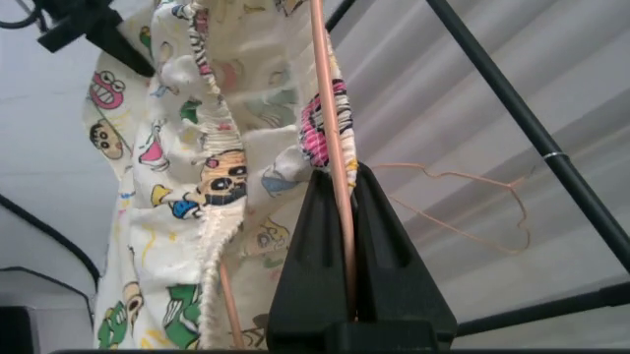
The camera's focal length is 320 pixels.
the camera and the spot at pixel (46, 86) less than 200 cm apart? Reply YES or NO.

YES

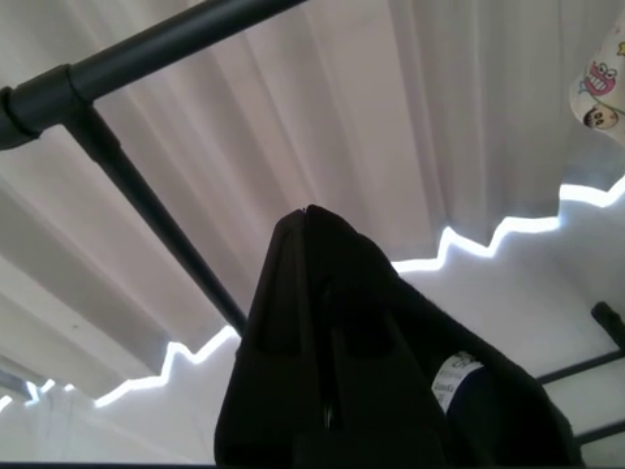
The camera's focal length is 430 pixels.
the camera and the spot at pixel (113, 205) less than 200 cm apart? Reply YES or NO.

YES

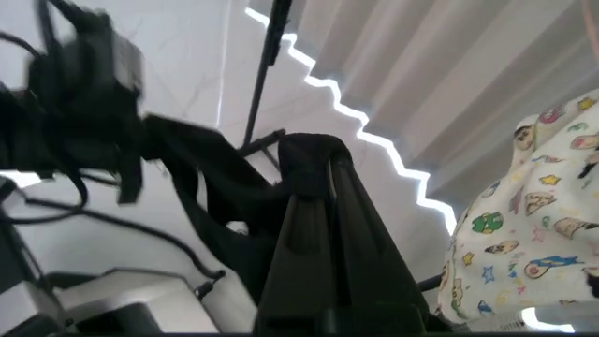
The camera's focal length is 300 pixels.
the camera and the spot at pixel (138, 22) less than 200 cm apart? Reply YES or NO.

YES

